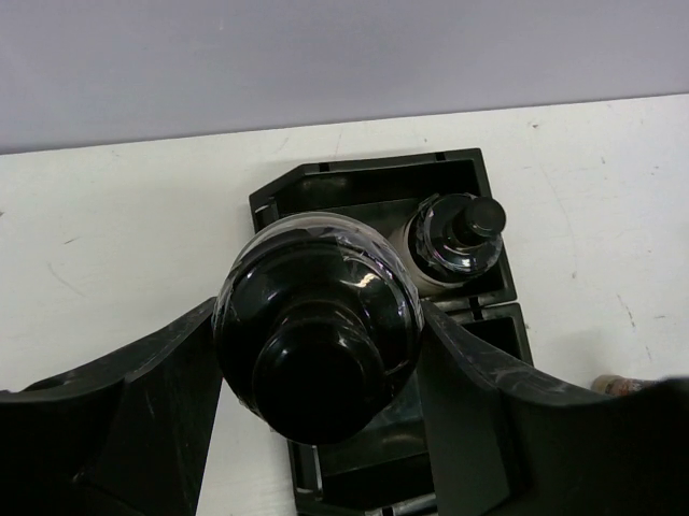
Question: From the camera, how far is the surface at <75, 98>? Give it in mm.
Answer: 306 millimeters, roughly.

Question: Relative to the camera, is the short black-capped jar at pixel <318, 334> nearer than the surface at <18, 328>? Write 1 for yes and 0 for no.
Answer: 1

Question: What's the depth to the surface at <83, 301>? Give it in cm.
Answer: The depth is 33.5 centimeters.

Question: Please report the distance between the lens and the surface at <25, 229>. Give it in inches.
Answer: Maybe 13.4 inches.

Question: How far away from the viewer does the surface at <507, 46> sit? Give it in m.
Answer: Roughly 0.339 meters.

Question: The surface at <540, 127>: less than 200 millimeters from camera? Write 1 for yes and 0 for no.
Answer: 0

